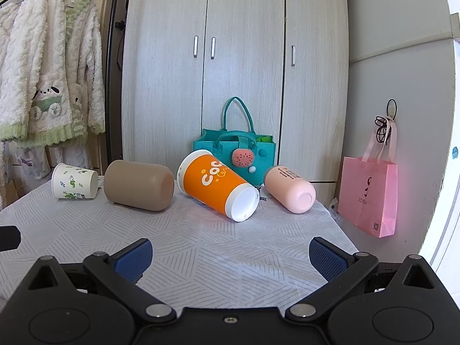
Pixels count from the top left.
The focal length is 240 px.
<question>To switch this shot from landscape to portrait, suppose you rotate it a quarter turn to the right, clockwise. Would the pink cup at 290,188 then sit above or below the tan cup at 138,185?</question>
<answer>below</answer>
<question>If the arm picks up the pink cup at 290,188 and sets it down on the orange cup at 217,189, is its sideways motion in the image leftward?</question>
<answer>yes</answer>
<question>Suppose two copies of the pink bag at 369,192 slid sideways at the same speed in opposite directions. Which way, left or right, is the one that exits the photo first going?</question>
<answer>right</answer>
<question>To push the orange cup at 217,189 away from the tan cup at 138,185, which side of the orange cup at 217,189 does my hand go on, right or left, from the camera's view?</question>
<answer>left</answer>
